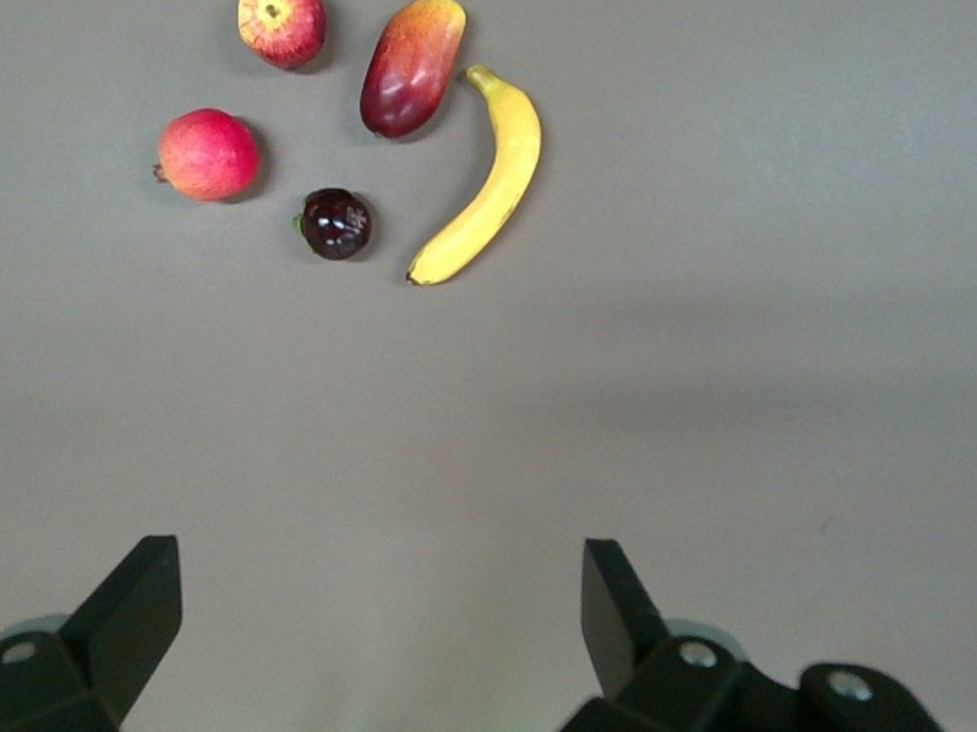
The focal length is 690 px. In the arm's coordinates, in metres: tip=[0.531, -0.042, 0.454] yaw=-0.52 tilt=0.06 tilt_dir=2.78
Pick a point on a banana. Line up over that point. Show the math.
Banana: at (475, 228)
Spot straight below the gripper: (443, 335)
Error right in the picture ≈ 0.029 m
Error up in the picture ≈ 0.094 m
Picture right, in the arm's axes = (cos(yaw), sin(yaw)) = (cos(-0.52), sin(-0.52)) = (0.868, -0.497)
Picture up, in the arm's axes = (-sin(yaw), cos(yaw)) = (0.497, 0.868)
Move = error right × picture right + error up × picture up = 0.029 × (0.868, -0.497) + 0.094 × (0.497, 0.868) = (0.072, 0.067) m
Target = tip + move = (0.531, -0.042) + (0.072, 0.067) = (0.603, 0.025) m
Distance to move = √(0.072² + 0.067²) = 0.098 m
Lined up before moving (within 0.02 m)? 0.098 ≥ 0.02, so no
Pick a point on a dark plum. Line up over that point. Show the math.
Dark plum: at (334, 221)
Spot straight below the gripper: (443, 335)
Error right in the picture ≈ -0.086 m
Error up in the picture ≈ 0.102 m
Picture right, in the arm's axes = (cos(yaw), sin(yaw)) = (cos(-0.52), sin(-0.52)) = (0.868, -0.497)
Picture up, in the arm's axes = (-sin(yaw), cos(yaw)) = (0.497, 0.868)
Move = error right × picture right + error up × picture up = -0.086 × (0.868, -0.497) + 0.102 × (0.497, 0.868) = (-0.024, 0.131) m
Target = tip + move = (0.531, -0.042) + (-0.024, 0.131) = (0.507, 0.089) m
Distance to move = √((-0.024)² + 0.131²) = 0.133 m
Lined up before moving (within 0.02 m)? 0.133 ≥ 0.02, so no
